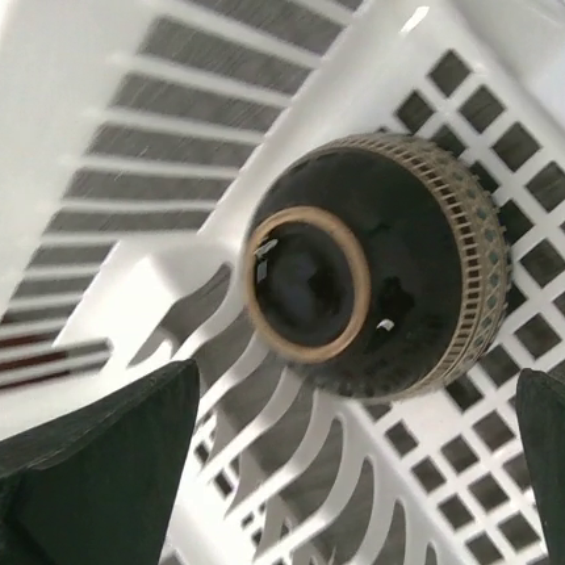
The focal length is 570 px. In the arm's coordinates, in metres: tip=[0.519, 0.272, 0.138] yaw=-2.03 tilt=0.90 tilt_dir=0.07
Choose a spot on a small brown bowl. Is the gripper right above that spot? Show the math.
Small brown bowl: at (381, 283)
Going straight down, the gripper lands at: (447, 345)
Offset right in the picture ≈ -0.014 m
Offset up in the picture ≈ 0.022 m
Picture right, in the arm's axes = (cos(yaw), sin(yaw)) = (cos(-2.03), sin(-2.03)) = (-0.443, -0.896)
Picture up, in the arm's axes = (-sin(yaw), cos(yaw)) = (0.896, -0.443)
Move = offset right · picture right + offset up · picture up = -0.014 · (-0.443, -0.896) + 0.022 · (0.896, -0.443) = (0.026, 0.003) m
New position = tip + move = (0.519, 0.272) + (0.026, 0.003) = (0.545, 0.275) m
Length of the move = √(0.026² + 0.003²) = 0.026 m
Lined up (within 0.02 m)? 0.026 ≥ 0.02, so no
